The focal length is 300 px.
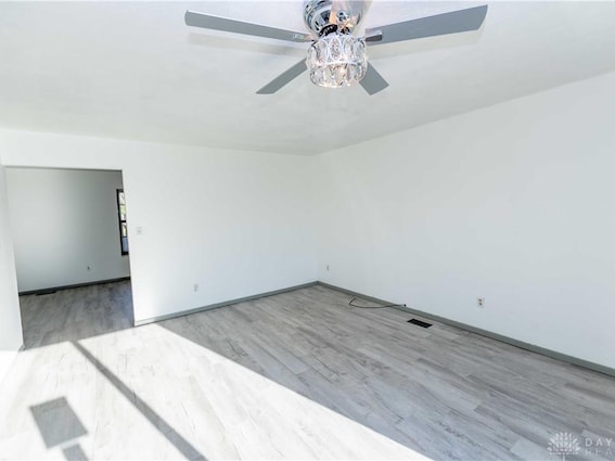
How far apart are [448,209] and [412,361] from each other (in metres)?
1.76

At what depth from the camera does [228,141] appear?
13.9ft

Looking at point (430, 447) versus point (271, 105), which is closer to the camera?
point (430, 447)

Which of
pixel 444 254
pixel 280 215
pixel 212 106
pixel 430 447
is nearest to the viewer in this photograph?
pixel 430 447

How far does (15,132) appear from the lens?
3.42 meters

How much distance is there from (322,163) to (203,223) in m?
2.25

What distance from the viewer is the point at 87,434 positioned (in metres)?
2.09

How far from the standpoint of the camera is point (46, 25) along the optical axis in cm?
157

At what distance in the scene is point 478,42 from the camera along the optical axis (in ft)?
5.87

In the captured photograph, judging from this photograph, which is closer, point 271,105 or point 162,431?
point 162,431

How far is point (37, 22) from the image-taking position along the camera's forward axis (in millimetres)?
1543

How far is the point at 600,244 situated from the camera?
2.41 metres

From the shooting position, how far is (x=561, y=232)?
8.57ft

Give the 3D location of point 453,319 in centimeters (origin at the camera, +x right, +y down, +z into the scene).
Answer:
(176, 106, 353)

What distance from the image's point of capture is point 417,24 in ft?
4.14

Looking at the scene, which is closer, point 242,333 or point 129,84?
point 129,84

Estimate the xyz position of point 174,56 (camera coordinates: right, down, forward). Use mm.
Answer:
(-819, -1071, 1899)

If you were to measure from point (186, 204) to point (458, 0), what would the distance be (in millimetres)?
3946

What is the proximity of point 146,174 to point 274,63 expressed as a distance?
2876mm

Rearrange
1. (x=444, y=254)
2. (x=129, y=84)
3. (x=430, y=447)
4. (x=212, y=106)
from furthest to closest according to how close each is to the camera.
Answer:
(x=444, y=254) > (x=212, y=106) > (x=129, y=84) > (x=430, y=447)

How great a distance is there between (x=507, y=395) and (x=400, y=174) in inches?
106

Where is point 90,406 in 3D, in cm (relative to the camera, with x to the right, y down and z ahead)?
(-166, 135, 239)

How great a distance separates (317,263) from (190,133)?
3.16 m
